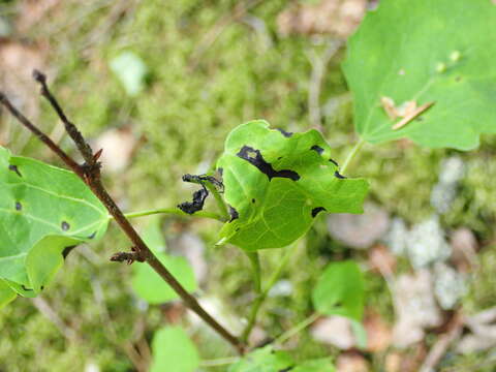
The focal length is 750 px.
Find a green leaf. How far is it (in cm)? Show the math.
Pixel: (280, 185)
Endpoints: (224, 187), (367, 183)
Size in the image = sqrt((367 - 224)^2 + (187 - 183)^2) = 143 px
Actual size: about 5.0 cm
Distance from the camera = focal length * actual size / size in the image = 750 * 5.0 / 143 = 26.2 cm
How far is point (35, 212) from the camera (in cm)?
29.0
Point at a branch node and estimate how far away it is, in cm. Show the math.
Pixel: (127, 256)
Endpoints: (111, 257), (144, 258)
Size in the image = sqrt((144 - 111)^2 + (258 - 257)^2) = 33 px
Actual size: about 1.2 cm
Distance from the camera = focal length * actual size / size in the image = 750 * 1.2 / 33 = 27.3 cm
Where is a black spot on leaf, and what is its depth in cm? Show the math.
Pixel: (265, 164)
Endpoints: (240, 151), (297, 180)
Size in the image = sqrt((297 - 240)^2 + (180 - 151)^2) = 64 px
Actual size: about 2.2 cm
Distance from the camera = focal length * actual size / size in the image = 750 * 2.2 / 64 = 25.8 cm
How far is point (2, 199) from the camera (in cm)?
28.7
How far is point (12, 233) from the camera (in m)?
0.29
